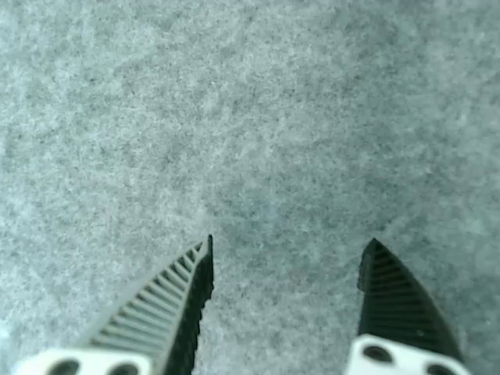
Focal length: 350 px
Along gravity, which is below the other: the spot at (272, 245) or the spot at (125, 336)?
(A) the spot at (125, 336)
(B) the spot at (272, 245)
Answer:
B
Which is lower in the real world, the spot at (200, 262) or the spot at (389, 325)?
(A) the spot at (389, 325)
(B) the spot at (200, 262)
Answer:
B
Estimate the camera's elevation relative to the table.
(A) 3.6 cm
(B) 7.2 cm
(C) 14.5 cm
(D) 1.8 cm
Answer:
C
